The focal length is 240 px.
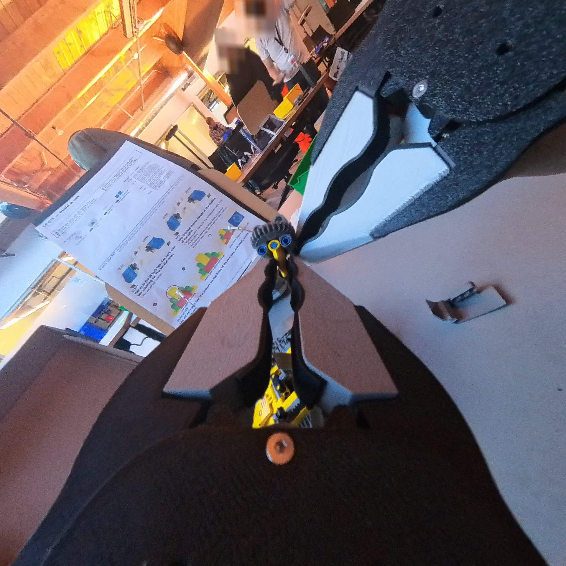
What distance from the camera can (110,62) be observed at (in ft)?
13.474

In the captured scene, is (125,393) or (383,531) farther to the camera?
(125,393)

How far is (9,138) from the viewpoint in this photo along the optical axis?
349.8cm

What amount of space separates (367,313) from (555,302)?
201 mm

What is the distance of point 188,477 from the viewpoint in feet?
0.150

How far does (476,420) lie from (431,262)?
168mm

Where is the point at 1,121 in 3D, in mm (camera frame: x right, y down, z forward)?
(-3905, -2231, 3289)

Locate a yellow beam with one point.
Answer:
[280, 260]

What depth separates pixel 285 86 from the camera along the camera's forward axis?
2530 mm

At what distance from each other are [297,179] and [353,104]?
1.498 ft

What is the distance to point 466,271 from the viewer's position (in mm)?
246

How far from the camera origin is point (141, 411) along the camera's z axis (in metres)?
0.060

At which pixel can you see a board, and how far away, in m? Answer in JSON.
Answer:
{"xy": [153, 229], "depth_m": 0.487}

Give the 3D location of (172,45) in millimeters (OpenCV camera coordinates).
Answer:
(-2309, -4952, 4953)

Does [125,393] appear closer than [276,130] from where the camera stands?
Yes

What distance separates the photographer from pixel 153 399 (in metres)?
0.063

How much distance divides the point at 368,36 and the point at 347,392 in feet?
0.516

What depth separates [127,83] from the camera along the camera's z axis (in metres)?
4.912

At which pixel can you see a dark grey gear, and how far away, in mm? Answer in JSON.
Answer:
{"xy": [267, 233], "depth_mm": 150}

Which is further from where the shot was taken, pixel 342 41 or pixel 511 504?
pixel 342 41
